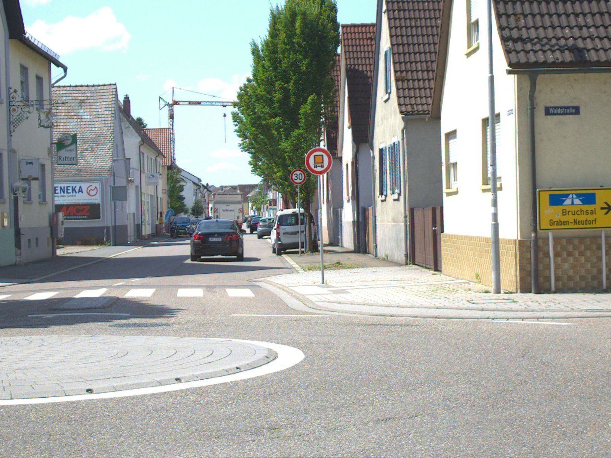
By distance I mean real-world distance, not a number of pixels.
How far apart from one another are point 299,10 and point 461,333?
34.4 meters

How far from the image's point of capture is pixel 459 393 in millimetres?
10432

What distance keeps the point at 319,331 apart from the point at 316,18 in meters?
32.8

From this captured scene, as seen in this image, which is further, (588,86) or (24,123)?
(24,123)

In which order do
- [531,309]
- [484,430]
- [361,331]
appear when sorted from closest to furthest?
[484,430] → [361,331] → [531,309]

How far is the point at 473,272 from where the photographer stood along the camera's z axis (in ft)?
90.4

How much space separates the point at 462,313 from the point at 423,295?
10.9ft

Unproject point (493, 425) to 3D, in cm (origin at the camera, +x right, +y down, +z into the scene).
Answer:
(128, 134, 896)

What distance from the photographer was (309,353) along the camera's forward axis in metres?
13.3

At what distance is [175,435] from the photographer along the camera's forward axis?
8866 mm

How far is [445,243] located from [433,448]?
2363 centimetres

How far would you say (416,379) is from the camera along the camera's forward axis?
445 inches

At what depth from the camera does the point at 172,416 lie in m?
9.53

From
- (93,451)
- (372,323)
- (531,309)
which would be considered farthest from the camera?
(531,309)

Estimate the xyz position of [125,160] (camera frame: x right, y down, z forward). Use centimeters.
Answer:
(-1019, -387, 7389)

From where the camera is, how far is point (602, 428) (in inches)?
349

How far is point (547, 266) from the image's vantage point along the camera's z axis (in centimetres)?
2189

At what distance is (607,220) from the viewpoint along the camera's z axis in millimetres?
21871

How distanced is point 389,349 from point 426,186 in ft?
73.5

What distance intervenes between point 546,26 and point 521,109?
4.83 feet

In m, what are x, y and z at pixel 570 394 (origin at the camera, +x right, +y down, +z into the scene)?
(2.11, 1.31, 10.45)

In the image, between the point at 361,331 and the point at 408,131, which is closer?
the point at 361,331
